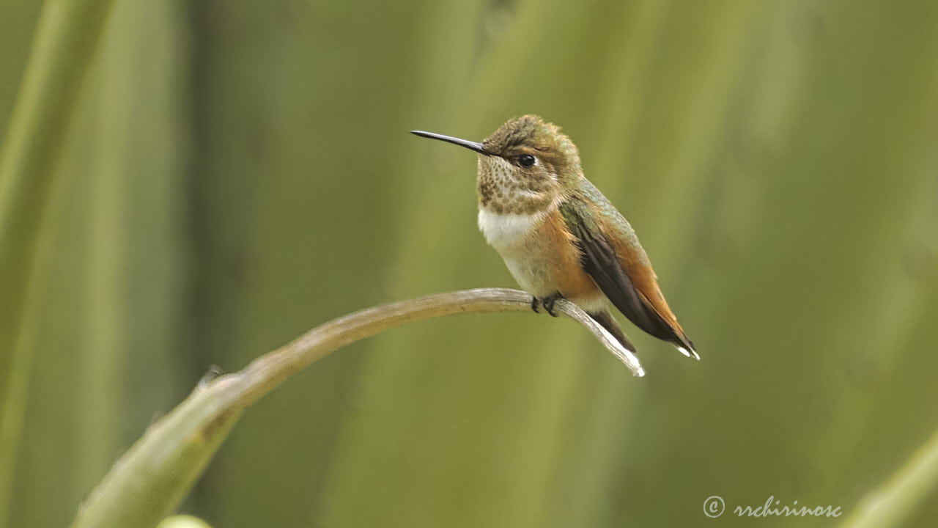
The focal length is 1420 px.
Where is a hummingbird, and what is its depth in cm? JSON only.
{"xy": [563, 230], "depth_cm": 32.0}
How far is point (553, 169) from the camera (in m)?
0.322
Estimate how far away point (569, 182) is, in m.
0.324
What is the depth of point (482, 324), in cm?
36.9
